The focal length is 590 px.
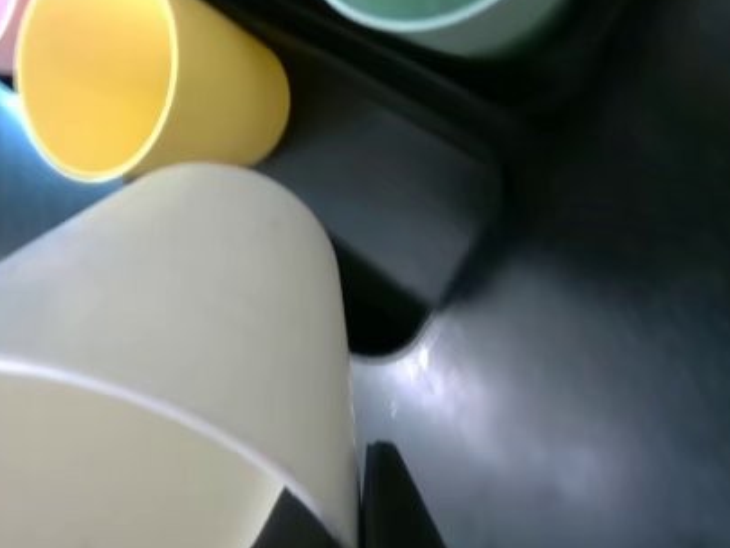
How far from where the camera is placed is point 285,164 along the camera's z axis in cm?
25.9

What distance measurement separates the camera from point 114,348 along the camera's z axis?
64mm

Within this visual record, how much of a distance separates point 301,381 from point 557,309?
0.16 meters

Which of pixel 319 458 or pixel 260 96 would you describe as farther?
pixel 260 96

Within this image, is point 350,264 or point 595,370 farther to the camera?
point 350,264

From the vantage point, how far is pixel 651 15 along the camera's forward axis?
0.20 m

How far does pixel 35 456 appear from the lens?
0.10m

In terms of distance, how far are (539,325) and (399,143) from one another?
8.9 centimetres

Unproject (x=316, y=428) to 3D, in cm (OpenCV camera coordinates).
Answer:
(-0.6, 2.0, 7.7)

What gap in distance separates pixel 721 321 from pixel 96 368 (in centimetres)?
20.1

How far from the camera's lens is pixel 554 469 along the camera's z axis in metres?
0.22

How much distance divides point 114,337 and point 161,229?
3.4 centimetres

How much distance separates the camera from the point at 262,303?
0.291 ft

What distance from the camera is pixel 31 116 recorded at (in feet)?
0.64

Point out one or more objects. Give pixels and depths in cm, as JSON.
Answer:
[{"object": "yellow cup", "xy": [139, 71], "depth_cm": 22.1}]

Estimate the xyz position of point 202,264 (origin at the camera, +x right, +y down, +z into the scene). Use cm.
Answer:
(-2.5, -0.2, 8.9)

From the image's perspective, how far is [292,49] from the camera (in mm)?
248

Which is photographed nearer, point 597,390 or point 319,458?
point 319,458
